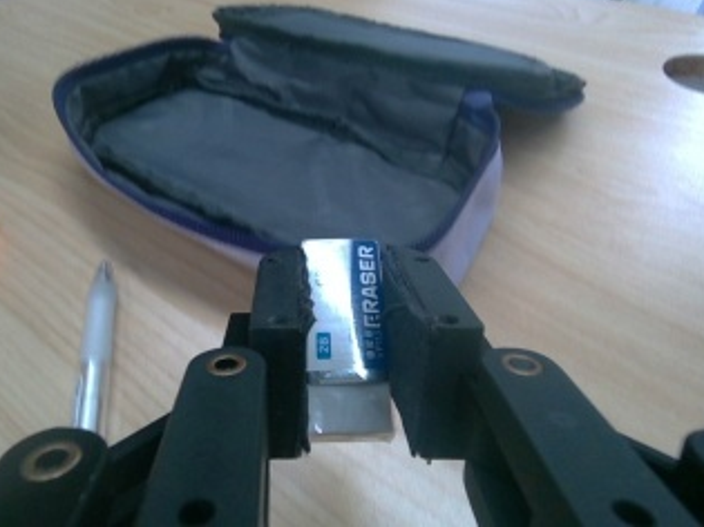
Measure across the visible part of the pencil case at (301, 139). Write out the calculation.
Physical span: about 21.8 cm
Edge pixels: (54, 86), (500, 182)
Apparent span = sqrt((500 - 54)^2 + (182 - 86)^2) = 456 px
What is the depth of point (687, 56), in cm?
31.4
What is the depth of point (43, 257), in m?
0.230
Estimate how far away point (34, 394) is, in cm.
18.4
